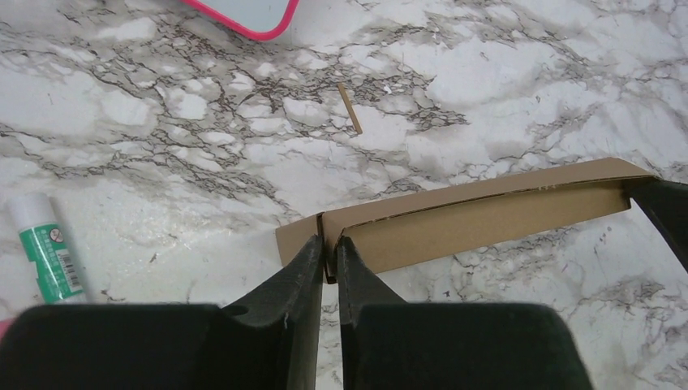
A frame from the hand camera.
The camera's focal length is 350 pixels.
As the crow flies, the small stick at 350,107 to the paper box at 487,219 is 17.7 centimeters.
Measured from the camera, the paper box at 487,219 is 17.8 centimeters away.
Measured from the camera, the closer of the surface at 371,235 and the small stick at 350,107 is the surface at 371,235.
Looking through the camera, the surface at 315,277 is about 11.0 centimeters away.
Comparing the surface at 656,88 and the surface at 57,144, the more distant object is the surface at 656,88.
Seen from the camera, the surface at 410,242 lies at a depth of 16.5 centimeters.
